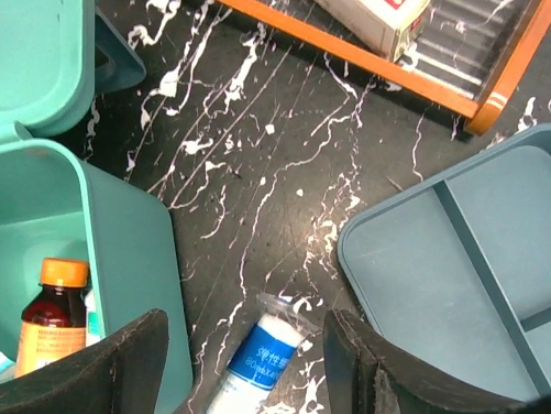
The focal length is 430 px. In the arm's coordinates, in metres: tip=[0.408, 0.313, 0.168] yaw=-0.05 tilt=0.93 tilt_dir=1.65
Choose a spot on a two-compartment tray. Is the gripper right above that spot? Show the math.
Two-compartment tray: at (483, 270)
Spot straight below the gripper: (286, 301)
Gap right in the image ≈ 0.124 m
Gap up in the image ≈ 0.020 m
Image right, in the arm's axes = (cos(yaw), sin(yaw)) = (cos(-0.05), sin(-0.05)) = (0.999, -0.050)
Image up, in the arm's axes = (-sin(yaw), cos(yaw)) = (0.050, 0.999)
Move = gap right × image right + gap up × image up = 0.124 × (0.999, -0.050) + 0.020 × (0.050, 0.999) = (0.125, 0.014) m
Target = tip + move = (0.408, 0.313) + (0.125, 0.014) = (0.533, 0.327) m
Length of the move = √(0.125² + 0.014²) = 0.126 m
Lined up (within 0.02 m)? 0.126 ≥ 0.02, so no
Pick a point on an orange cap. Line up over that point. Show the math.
Orange cap: at (61, 272)
Spot straight below the gripper: (286, 301)
Gap right in the image ≈ -0.141 m
Gap up in the image ≈ 0.019 m
Image right, in the arm's axes = (cos(yaw), sin(yaw)) = (cos(-0.05), sin(-0.05)) = (0.999, -0.050)
Image up, in the arm's axes = (-sin(yaw), cos(yaw)) = (0.050, 0.999)
Move = gap right × image right + gap up × image up = -0.141 × (0.999, -0.050) + 0.019 × (0.050, 0.999) = (-0.140, 0.026) m
Target = tip + move = (0.408, 0.313) + (-0.140, 0.026) = (0.268, 0.339) m
Length of the move = √((-0.140)² + 0.026²) = 0.142 m
Lined up before the move (within 0.02 m)? 0.142 ≥ 0.02, so no
